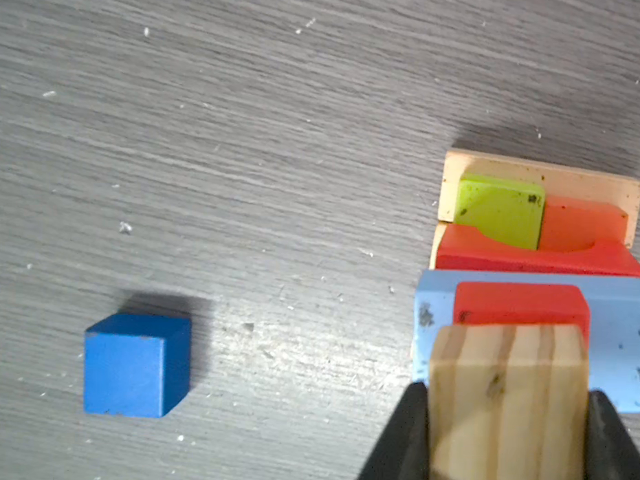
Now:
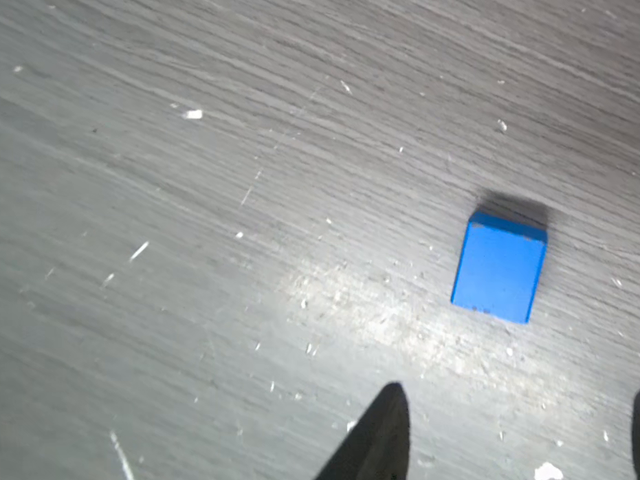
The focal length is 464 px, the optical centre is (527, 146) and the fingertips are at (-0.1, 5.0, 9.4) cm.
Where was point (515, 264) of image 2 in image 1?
[141, 364]
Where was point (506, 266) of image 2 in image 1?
[132, 367]
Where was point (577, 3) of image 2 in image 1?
[175, 100]
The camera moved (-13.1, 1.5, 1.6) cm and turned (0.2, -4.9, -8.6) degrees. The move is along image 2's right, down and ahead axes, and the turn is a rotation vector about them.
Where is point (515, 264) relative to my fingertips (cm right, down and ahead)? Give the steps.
In image 1: (141, 364)
Lens distortion: small
Without the rotation = (141, 364) rotated by (-0.2, 4.9, 8.6) degrees = (178, 298)
Shift in x = 178 - 515 = -337 px
Pixels from centre = 178 - 527 = -349 px
Depth = (focal length * move right - pixels from centre * move ahead) / shift = (464 * (-13.1) - (-349) * 1.6) / (-337) = (-6078.4 - (-558.4)) / (-337) = -5520 / (-337) = 16.4 cm
Right of the camera: about -0.4 cm
Down from the camera: about 3.9 cm
From the fingertips = (right, down, depth) - fingertips = (-0.4, 3.9, 16.4) - (-0.1, 5.0, 9.4) = (-0.3, -1.1, 7.0) cm
Between the fingers? no
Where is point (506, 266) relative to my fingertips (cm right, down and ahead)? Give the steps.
In image 1: (132, 367)
Lens distortion: small
Without the rotation = (132, 367) rotated by (-0.2, 4.9, 8.6) degrees = (169, 299)
Shift in x = 169 - 506 = -337 px
Pixels from centre = 169 - 527 = -358 px
Depth = (focal length * move right - pixels from centre * move ahead) / shift = (464 * (-13.1) - (-358) * 1.6) / (-337) = (-6078.4 - (-572.8)) / (-337) = -5505.6 / (-337) = 16.3 cm
Right of the camera: about -0.7 cm
Down from the camera: about 4.0 cm
From the fingertips = (right, down, depth) - fingertips = (-0.7, 4.0, 16.3) - (-0.1, 5.0, 9.4) = (-0.6, -1.0, 6.9) cm
Between the fingers? no
